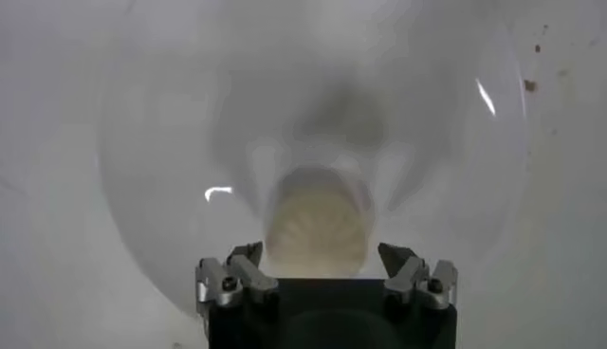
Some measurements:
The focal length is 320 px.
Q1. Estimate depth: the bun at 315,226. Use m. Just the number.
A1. 0.236

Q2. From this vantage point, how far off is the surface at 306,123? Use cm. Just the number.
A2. 24.2

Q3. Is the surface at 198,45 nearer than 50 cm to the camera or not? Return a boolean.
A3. True

